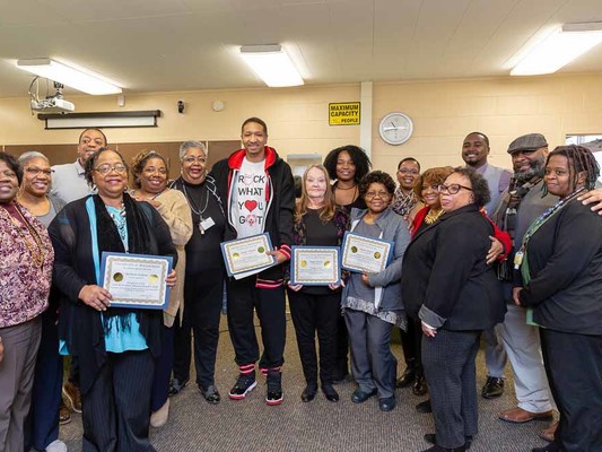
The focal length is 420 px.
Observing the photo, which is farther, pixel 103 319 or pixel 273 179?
pixel 273 179

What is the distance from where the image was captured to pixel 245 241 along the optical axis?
8.21 feet

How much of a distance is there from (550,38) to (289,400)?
422cm

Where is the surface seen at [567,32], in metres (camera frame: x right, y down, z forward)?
(2.47, -1.80, 3.97)

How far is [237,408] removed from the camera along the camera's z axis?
2673 mm

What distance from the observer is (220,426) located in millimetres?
2464

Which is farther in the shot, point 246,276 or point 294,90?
point 294,90

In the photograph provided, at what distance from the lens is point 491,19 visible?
381 cm

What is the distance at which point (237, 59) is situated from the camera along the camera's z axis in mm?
4852

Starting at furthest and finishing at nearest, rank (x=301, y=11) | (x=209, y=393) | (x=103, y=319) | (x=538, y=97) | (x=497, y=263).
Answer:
(x=538, y=97)
(x=301, y=11)
(x=209, y=393)
(x=497, y=263)
(x=103, y=319)

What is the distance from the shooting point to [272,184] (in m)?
2.65

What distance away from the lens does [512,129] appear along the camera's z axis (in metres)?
5.70

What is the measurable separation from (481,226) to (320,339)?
1.26 meters

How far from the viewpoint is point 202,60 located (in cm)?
488

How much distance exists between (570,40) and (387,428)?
4.10m

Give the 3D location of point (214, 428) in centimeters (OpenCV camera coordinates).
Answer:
(-51, 119, 244)

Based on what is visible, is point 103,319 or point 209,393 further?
point 209,393

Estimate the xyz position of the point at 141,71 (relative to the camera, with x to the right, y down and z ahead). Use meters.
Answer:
(-2.03, -1.96, 5.26)

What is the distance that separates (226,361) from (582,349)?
99.4 inches

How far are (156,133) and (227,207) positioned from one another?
432 cm

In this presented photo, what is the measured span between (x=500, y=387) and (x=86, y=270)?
8.86 feet

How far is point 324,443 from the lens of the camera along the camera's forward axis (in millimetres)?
2307

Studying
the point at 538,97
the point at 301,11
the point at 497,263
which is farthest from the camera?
the point at 538,97
